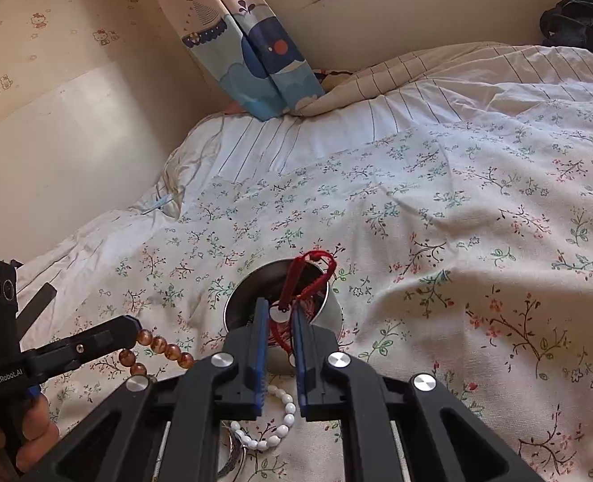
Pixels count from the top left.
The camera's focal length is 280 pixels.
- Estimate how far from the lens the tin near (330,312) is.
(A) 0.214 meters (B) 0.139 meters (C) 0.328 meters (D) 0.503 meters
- (A)
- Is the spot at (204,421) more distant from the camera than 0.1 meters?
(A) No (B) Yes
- (A)
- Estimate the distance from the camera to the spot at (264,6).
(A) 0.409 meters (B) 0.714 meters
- (B)
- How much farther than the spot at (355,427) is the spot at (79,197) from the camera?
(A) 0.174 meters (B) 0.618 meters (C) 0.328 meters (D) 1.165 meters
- (B)
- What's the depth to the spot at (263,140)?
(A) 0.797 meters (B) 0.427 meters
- (A)
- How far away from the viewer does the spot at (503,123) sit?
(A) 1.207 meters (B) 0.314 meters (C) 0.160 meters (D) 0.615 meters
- (B)
